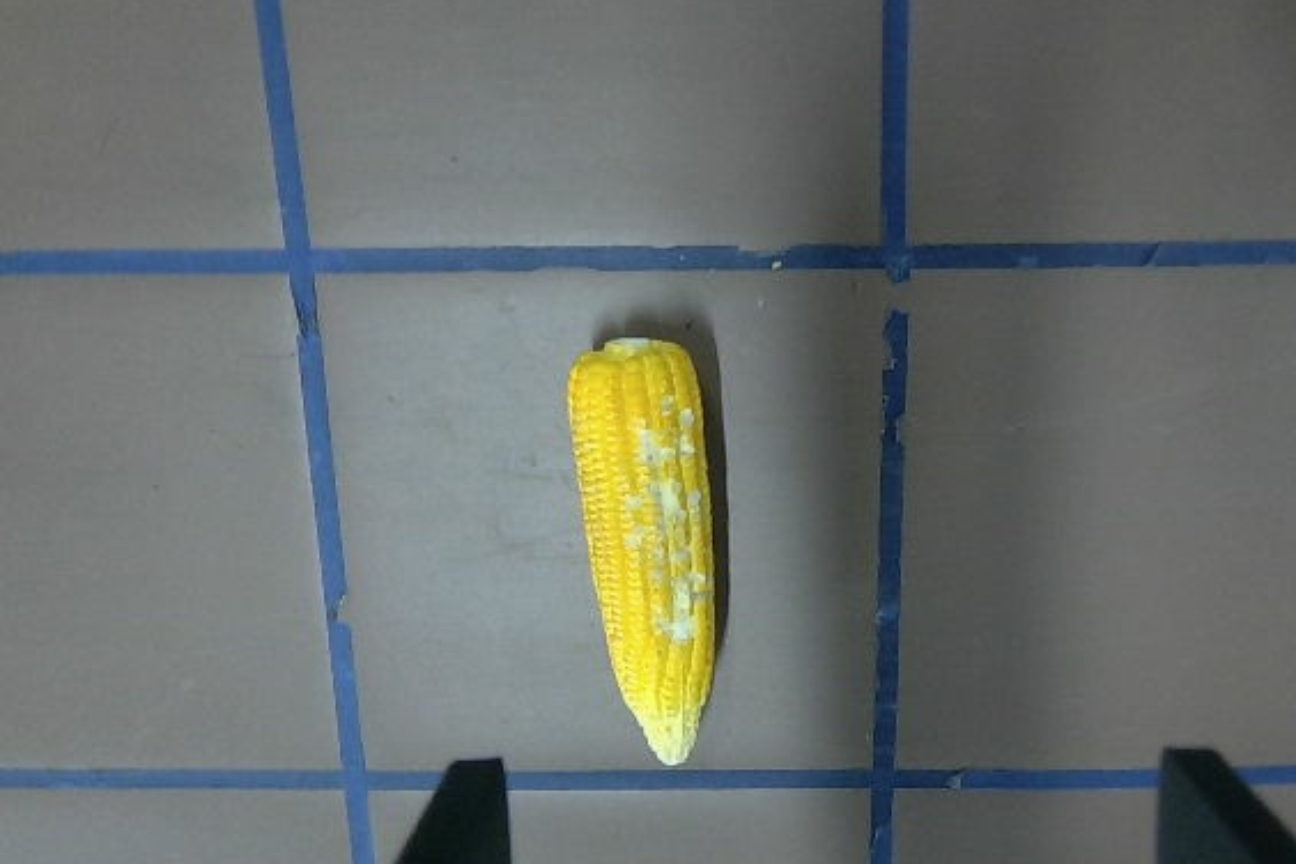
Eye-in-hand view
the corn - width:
4.7 centimeters
